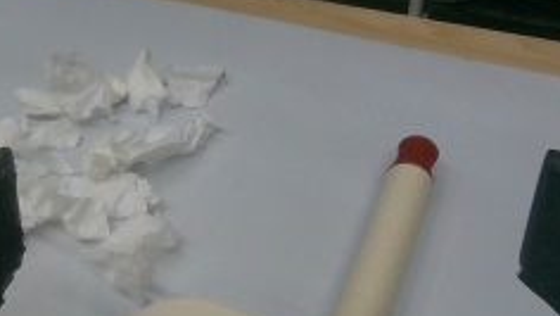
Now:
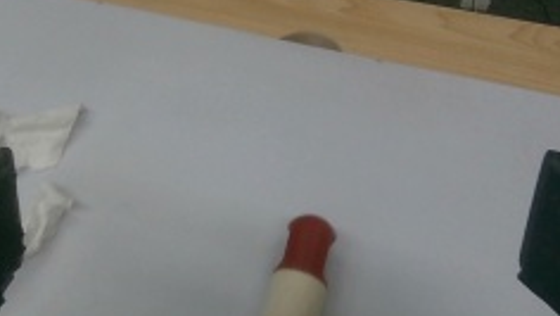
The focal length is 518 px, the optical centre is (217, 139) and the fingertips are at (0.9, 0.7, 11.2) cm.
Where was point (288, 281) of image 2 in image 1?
[403, 170]
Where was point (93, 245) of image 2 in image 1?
[237, 153]
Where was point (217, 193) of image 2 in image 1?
[335, 129]
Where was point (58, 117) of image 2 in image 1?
[208, 71]
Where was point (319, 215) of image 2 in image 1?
[425, 136]
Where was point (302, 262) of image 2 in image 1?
[414, 160]
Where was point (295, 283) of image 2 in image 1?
[409, 172]
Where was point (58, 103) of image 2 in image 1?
[207, 63]
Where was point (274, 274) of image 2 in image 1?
[389, 169]
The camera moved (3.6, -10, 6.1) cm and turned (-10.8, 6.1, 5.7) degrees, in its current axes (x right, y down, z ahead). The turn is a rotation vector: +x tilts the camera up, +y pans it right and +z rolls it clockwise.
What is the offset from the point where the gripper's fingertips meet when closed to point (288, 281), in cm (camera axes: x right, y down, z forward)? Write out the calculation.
Same point in image 1: (403, 170)
Lens distortion: small
Without the rotation = (403, 170) rotated by (10.8, -6.1, -5.7) degrees = (341, 57)
Parallax in y = 57 - 281 = -224 px
Pixels from centre = 57 - 139 = -82 px
Depth = (focal length * move down - pixels from centre * move ahead) / parallax = (518 * (-10) - (-82) * 6.1) / (-224) = (-5180 - (-500.2)) / (-224) = -4679.8 / (-224) = 20.9 cm
Right of the camera = (x - centre x) * depth / focal length = (288 - 217) * 20.9 / 518 = 2.9 cm
Down from the camera = (y - centre y) * depth / focal length = (281 - 139) * 20.9 / 518 = 5.7 cm
From the fingertips = (right, down, depth) - fingertips = (2.9, 5.7, 20.9) - (0.9, 0.7, 11.2) = (2.0, 5.0, 9.7) cm
Between the fingers? no
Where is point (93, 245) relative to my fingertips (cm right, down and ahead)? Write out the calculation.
Same point in image 1: (237, 153)
Lens distortion: small
Without the rotation = (237, 153) rotated by (10.8, -6.1, -5.7) degrees = (178, 55)
Parallax in y = 55 - 245 = -190 px
Pixels from centre = 55 - 139 = -84 px
Depth = (focal length * move down - pixels from centre * move ahead) / parallax = (518 * (-10) - (-84) * 6.1) / (-190) = (-5180 - (-512.4)) / (-190) = -4667.6 / (-190) = 24.6 cm
Right of the camera = (x - centre x) * depth / focal length = (93 - 217) * 24.6 / 518 = -5.9 cm
Down from the camera = (y - centre y) * depth / focal length = (245 - 139) * 24.6 / 518 = 5.0 cm
From the fingertips = (right, down, depth) - fingertips = (-5.9, 5.0, 24.6) - (0.9, 0.7, 11.2) = (-6.8, 4.3, 13.4) cm
Between the fingers? no
